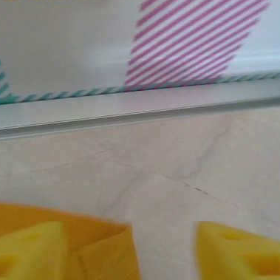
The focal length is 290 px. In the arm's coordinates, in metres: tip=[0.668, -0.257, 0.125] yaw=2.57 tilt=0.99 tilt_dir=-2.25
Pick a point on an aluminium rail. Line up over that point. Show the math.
Aluminium rail: pixel (116, 115)
Spot straight below the gripper: (104, 262)
Offset right in the image ≈ 0.007 m
Offset up in the image ≈ 0.104 m
Image right, in the arm's axes = (cos(yaw), sin(yaw)) = (cos(2.57), sin(2.57)) = (-0.841, 0.541)
Image up, in the arm's axes = (-sin(yaw), cos(yaw)) = (-0.541, -0.841)
Move = offset right × image right + offset up × image up = 0.007 × (-0.841, 0.541) + 0.104 × (-0.541, -0.841) = (-0.062, -0.084) m
New position = tip + move = (0.668, -0.257) + (-0.062, -0.084) = (0.606, -0.341) m
Distance to move = √((-0.062)² + (-0.084)²) = 0.104 m
Lined up to begin with (within 0.02 m)? 0.104 ≥ 0.02, so no
